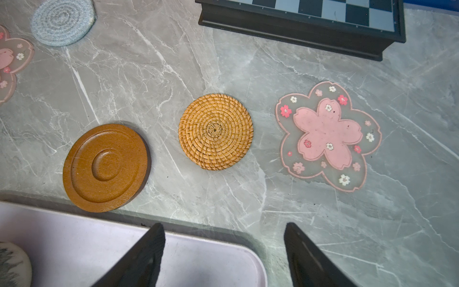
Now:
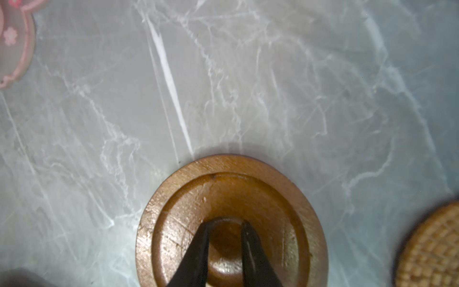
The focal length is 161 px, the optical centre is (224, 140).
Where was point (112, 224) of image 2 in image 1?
[55, 152]
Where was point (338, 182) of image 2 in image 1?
[154, 107]
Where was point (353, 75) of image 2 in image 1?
[154, 70]
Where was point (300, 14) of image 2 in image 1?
[133, 54]
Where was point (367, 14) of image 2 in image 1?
[156, 50]
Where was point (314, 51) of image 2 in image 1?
[139, 65]
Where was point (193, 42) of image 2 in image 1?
[91, 71]
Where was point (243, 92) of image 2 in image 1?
[113, 84]
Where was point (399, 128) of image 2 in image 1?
[173, 83]
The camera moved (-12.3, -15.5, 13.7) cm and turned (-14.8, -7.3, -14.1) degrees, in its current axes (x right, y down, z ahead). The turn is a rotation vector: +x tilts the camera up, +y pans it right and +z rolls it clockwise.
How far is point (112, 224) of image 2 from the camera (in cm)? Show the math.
Match in image 1: (55, 152)
Lens distortion: small, but non-square pixels can throw off triangulation
Depth by eye ≈ 11.0 cm
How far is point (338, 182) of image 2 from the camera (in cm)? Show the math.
Match in image 1: (154, 107)
Lens distortion: small
Without the rotation = (154, 107) rotated by (14.8, 7.3, 14.1) degrees = (187, 48)
Shift in x = 187 - 338 = -151 px
Pixels from centre = 187 - 224 = -37 px
Depth = (focal length · move right - pixels from centre · move ahead) / shift = (161 · (-12.3) - (-37) · 13.7) / (-151) = (-1980.3 - (-506.9)) / (-151) = -1473.4 / (-151) = 9.8 cm
